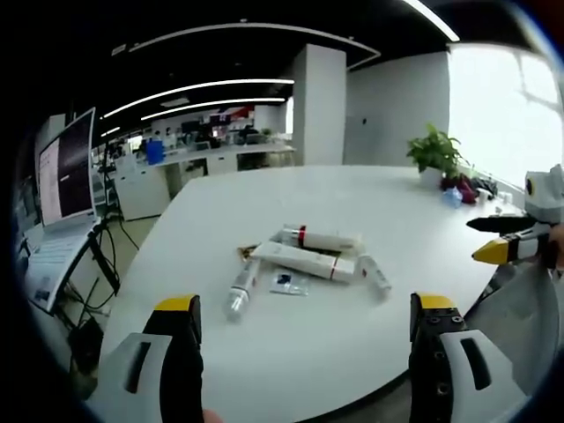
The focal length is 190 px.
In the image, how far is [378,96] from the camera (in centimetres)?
248.5

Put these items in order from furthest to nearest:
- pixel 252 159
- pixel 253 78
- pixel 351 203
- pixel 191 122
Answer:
pixel 191 122
pixel 253 78
pixel 252 159
pixel 351 203

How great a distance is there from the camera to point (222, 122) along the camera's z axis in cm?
423.2

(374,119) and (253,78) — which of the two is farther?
(253,78)

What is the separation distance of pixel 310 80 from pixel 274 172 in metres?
2.126

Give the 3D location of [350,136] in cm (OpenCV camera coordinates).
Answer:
(98.9, -161.3, 337.3)

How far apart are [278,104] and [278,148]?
3.484m

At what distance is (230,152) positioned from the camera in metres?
2.196

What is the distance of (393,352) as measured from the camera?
177mm

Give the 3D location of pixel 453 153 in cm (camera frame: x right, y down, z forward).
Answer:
(84.3, -35.0, 72.6)

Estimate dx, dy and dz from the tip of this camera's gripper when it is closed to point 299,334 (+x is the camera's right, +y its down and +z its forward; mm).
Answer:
(1, 108, 93)

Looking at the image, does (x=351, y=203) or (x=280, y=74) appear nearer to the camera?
(x=351, y=203)

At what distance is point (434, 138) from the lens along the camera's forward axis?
786 mm

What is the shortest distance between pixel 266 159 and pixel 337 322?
3.391 meters

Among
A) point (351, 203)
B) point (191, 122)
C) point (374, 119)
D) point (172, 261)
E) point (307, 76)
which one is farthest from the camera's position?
point (191, 122)

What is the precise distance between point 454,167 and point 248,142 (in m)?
3.572

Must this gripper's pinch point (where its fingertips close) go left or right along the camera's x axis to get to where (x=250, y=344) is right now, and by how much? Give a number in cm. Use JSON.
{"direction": "left", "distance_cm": 6.3}

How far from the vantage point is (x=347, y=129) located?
339.5 cm

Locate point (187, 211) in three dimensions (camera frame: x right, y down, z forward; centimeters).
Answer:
(-39.8, -2.2, 56.9)

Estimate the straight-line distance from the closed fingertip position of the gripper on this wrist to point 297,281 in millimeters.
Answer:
193

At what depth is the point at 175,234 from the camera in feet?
1.404

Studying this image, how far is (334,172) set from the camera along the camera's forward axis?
3.562 ft

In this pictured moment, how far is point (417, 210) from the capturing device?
604mm

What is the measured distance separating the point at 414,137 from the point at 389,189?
6.755 feet

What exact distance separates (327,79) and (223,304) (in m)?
3.057

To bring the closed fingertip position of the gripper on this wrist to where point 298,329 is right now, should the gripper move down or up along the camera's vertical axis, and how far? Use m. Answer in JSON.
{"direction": "down", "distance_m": 0.104}
